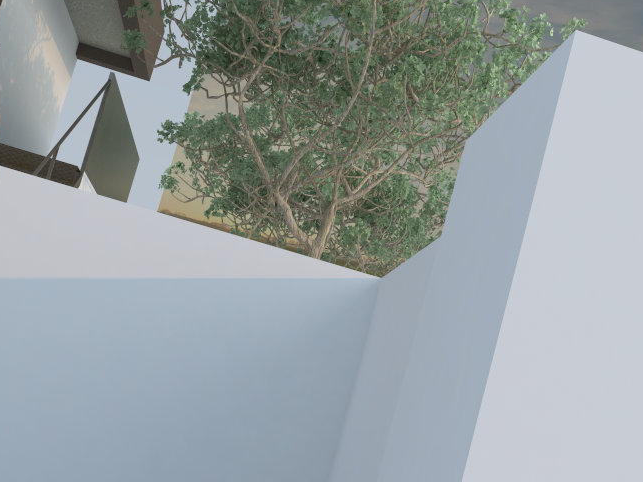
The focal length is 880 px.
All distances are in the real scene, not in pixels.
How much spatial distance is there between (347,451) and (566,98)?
368cm

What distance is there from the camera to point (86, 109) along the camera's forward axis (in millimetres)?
8217

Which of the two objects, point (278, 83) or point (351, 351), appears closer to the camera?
point (351, 351)

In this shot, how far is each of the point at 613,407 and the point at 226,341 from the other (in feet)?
13.6

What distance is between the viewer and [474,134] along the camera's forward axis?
3143 millimetres

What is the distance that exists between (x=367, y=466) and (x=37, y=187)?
3.00m

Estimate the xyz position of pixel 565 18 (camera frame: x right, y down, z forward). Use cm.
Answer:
(551, -497, 2056)

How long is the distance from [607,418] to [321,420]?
13.2 feet

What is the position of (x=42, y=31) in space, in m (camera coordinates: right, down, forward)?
(-3.15, -2.34, 10.32)

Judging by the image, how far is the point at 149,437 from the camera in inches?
231

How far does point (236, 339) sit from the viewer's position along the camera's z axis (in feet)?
19.9

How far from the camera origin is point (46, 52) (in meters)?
10.7

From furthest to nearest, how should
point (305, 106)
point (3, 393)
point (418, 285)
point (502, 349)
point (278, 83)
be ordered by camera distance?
point (305, 106) > point (278, 83) > point (3, 393) > point (418, 285) > point (502, 349)

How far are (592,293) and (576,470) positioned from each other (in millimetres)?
439

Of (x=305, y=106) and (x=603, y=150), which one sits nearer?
(x=603, y=150)

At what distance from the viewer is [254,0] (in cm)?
846

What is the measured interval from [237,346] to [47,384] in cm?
129

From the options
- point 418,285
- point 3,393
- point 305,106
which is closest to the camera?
point 418,285

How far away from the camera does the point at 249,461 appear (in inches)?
233

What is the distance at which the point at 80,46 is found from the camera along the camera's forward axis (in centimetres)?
1205

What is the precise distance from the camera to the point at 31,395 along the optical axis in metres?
5.82

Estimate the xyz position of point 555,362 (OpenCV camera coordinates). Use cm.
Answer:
(58, 30, 215)
